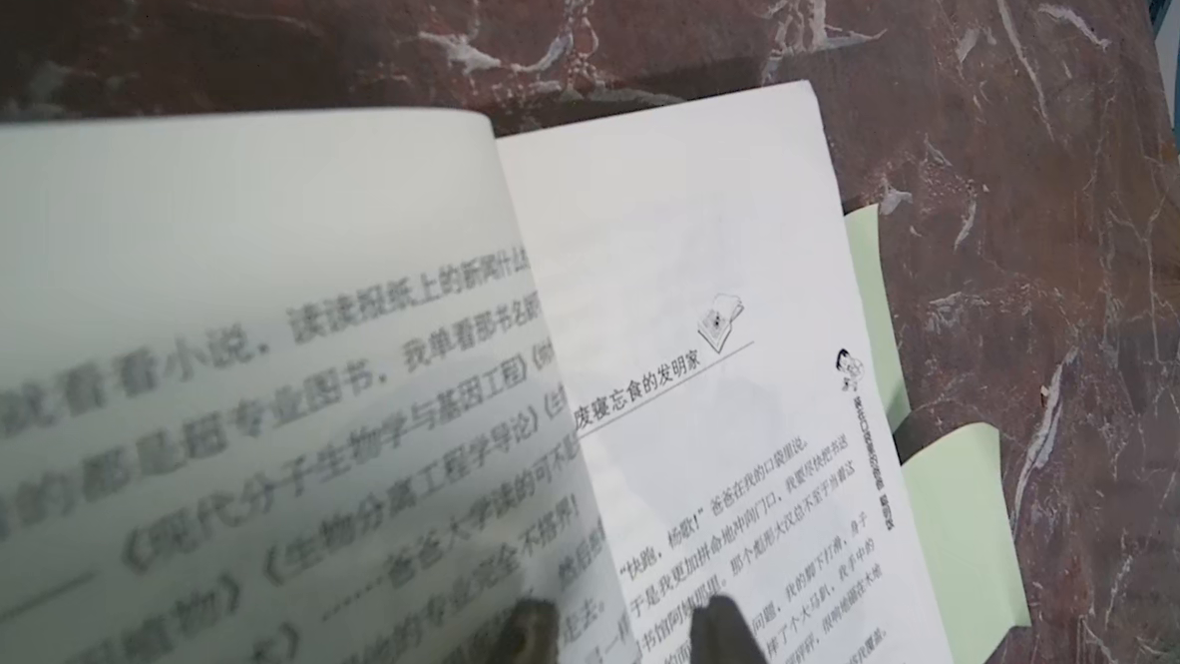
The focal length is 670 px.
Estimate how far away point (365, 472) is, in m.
0.09
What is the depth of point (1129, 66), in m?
0.50
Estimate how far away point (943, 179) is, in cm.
29.5
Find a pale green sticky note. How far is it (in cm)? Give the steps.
Position in the image: (952, 477)
Opposite edges: (945, 435), (996, 646)
Size in pixels = √((996 - 945)² + (646 - 435)²) = 217 px
True size ≈ 8.8 cm
Distance = focal length × true size / size in pixels = 670 × 8.8 / 217 = 27.2 cm
